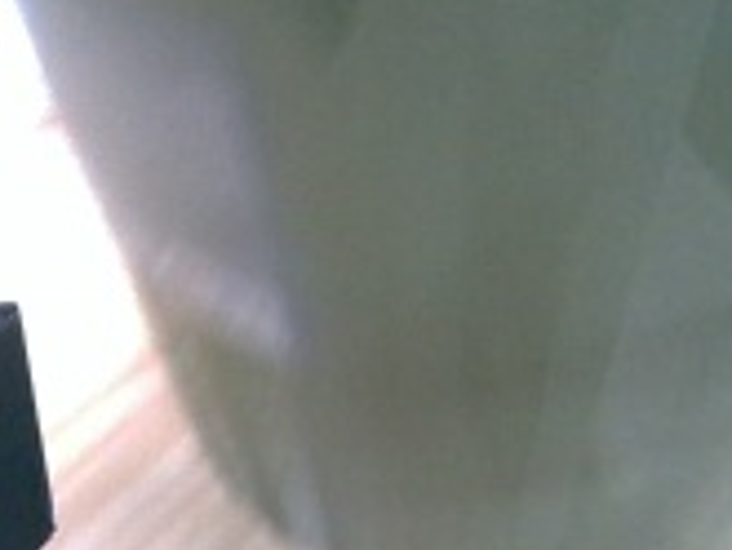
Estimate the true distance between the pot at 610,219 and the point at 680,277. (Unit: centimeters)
about 1.4 cm

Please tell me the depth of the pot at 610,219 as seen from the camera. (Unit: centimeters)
about 10.3 cm

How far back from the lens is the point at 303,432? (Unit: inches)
about 6.1 in

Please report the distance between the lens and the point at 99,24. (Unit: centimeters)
about 11.0 cm

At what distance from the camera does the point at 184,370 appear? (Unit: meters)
about 0.175 m

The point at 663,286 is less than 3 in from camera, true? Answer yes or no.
no

